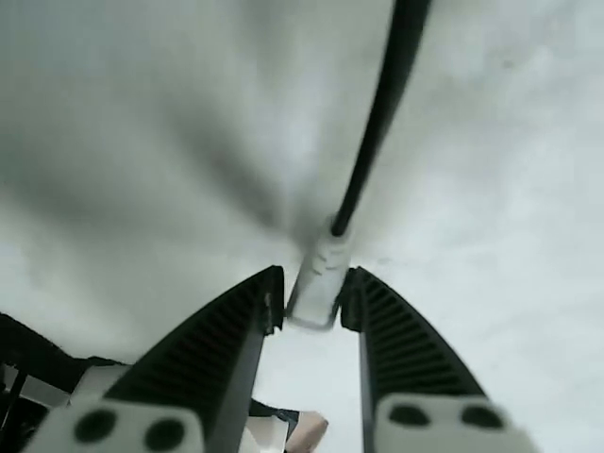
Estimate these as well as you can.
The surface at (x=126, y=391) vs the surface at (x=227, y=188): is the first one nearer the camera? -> yes
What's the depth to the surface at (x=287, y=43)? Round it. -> 9 cm
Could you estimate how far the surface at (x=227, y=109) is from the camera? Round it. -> 10 cm
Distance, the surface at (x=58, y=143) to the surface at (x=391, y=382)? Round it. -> 10 cm
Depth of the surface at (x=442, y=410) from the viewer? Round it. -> 8 cm
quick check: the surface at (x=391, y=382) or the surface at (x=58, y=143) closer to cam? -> the surface at (x=391, y=382)
